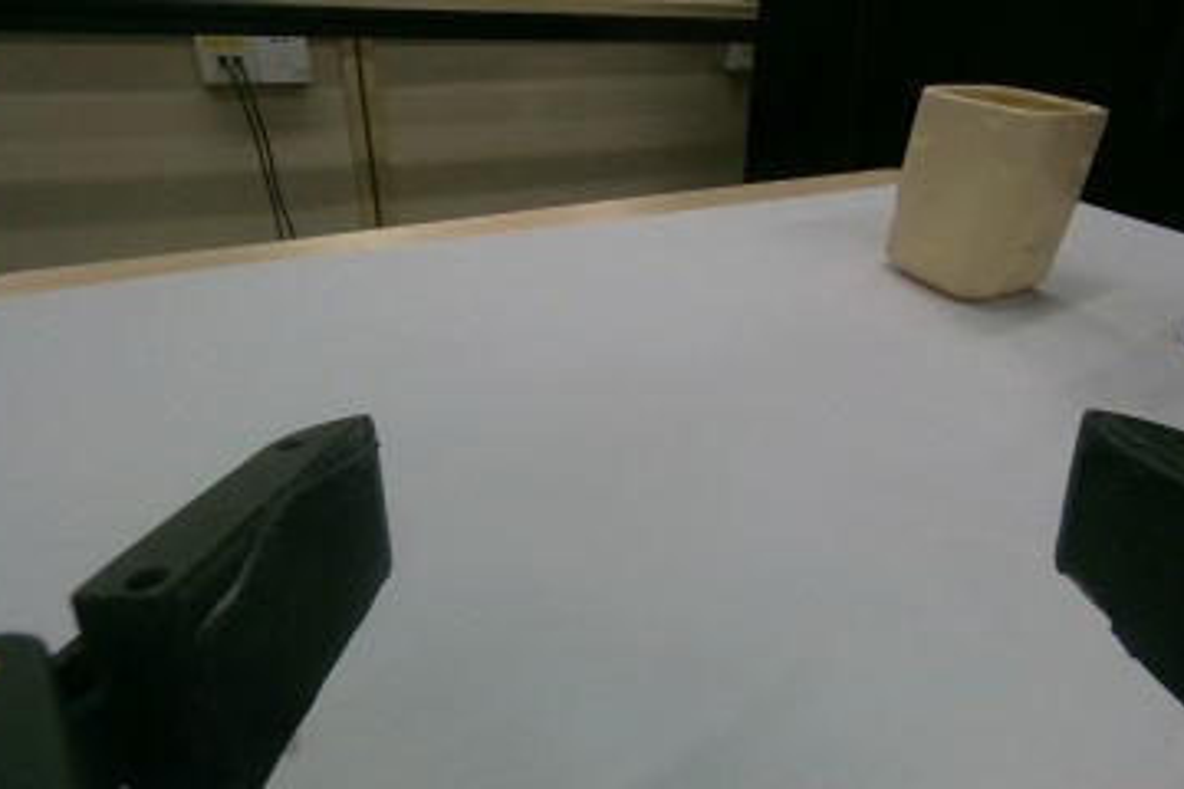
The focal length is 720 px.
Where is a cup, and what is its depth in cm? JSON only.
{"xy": [1001, 143], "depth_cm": 37.3}
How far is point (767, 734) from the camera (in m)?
0.177
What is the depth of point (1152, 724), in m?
0.188
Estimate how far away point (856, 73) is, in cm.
142.2
